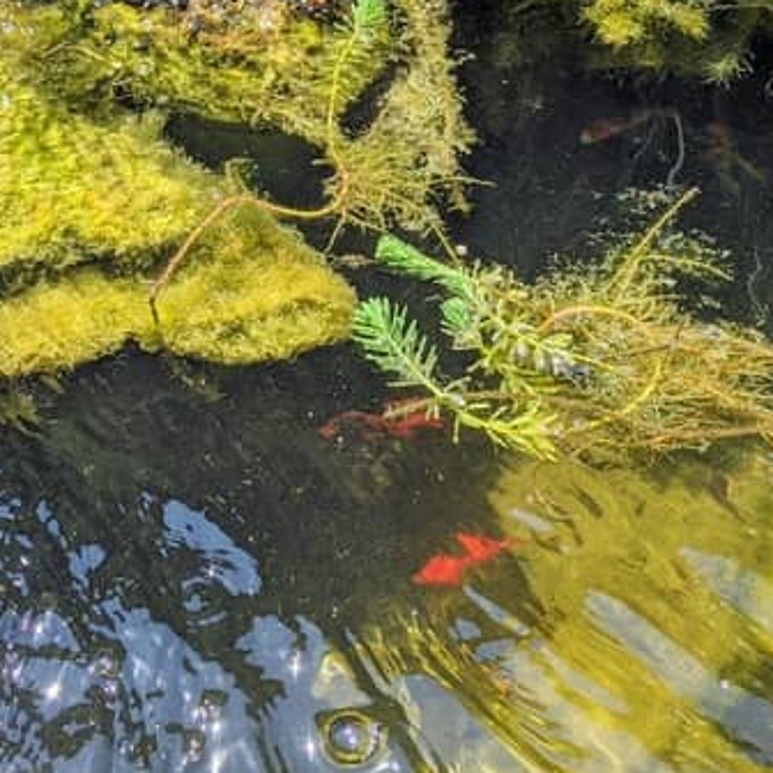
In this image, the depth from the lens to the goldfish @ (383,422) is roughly 68 centimetres.
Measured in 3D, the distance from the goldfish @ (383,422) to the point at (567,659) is 14 centimetres.
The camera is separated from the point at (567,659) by 60 centimetres.
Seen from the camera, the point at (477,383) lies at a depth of 69 centimetres.
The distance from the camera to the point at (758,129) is 85 centimetres.
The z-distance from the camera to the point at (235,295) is 73 centimetres.
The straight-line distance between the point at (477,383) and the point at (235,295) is 13 centimetres.
